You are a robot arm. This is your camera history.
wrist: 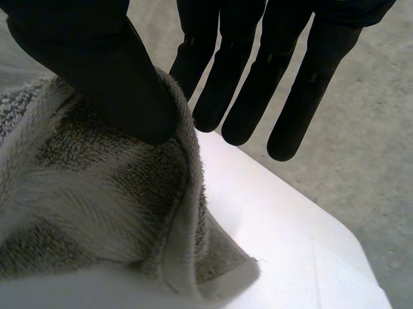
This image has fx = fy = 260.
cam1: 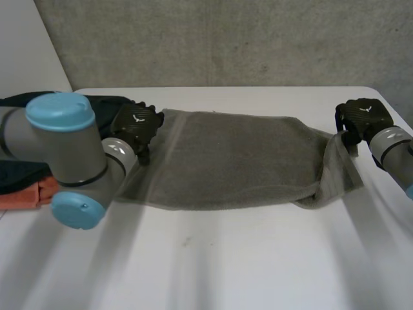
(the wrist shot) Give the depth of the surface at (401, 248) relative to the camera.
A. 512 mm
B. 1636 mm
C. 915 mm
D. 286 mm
A. 512 mm

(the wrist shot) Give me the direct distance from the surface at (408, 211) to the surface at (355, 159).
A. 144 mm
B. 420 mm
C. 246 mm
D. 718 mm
A. 144 mm

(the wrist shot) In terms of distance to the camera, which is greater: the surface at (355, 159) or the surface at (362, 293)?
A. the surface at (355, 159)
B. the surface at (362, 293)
A. the surface at (355, 159)

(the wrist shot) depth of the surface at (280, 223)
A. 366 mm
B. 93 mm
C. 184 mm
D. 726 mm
A. 366 mm

